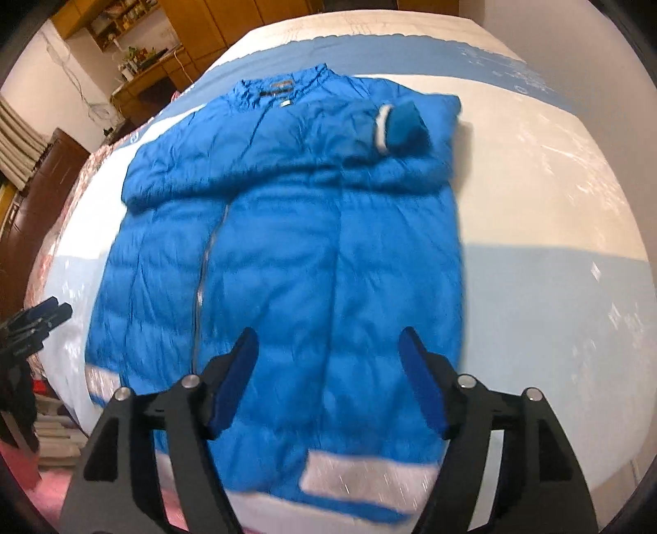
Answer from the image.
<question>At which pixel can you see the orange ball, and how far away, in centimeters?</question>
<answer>not in frame</answer>
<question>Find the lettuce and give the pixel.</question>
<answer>lettuce not found</answer>
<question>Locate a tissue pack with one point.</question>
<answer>no tissue pack in this image</answer>
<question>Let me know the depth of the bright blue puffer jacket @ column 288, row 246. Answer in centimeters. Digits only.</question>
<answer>21.2</answer>
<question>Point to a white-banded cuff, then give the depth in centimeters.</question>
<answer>column 400, row 129, 21.8 centimeters</answer>
